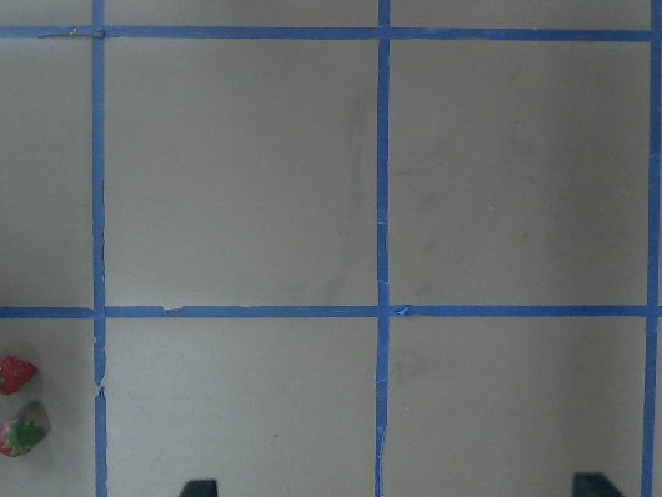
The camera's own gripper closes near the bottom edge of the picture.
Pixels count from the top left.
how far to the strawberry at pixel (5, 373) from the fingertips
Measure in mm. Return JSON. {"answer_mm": 428}
